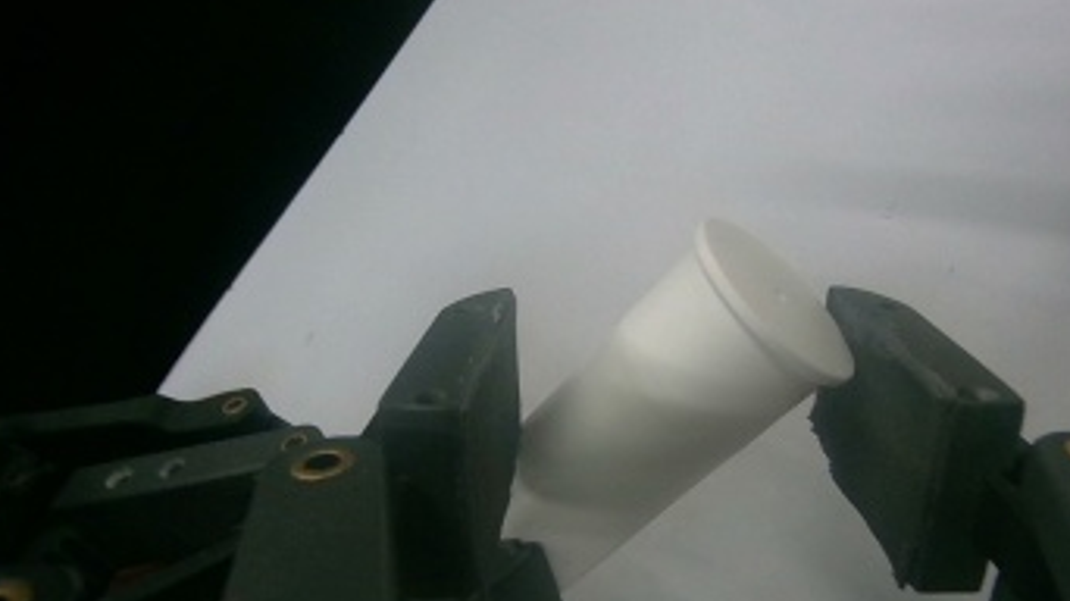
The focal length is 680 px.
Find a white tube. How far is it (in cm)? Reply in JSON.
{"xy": [727, 345], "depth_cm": 7.5}
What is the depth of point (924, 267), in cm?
15.2
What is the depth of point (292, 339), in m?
0.339
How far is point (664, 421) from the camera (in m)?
0.093
